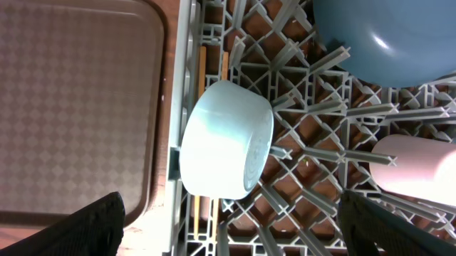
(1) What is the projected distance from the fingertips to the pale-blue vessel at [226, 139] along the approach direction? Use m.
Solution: 0.088 meters
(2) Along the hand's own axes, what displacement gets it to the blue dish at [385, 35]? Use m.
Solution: 0.154 meters to the right, then 0.059 meters up, then 0.169 meters forward
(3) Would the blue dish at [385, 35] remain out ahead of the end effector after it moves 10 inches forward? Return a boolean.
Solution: false
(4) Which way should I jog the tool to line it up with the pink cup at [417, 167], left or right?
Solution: right
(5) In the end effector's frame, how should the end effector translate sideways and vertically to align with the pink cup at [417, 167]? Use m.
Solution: 0.192 meters to the right, then 0.062 meters down
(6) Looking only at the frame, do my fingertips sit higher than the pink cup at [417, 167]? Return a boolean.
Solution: false
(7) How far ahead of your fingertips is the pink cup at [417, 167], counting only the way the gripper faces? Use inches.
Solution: 4.8 inches
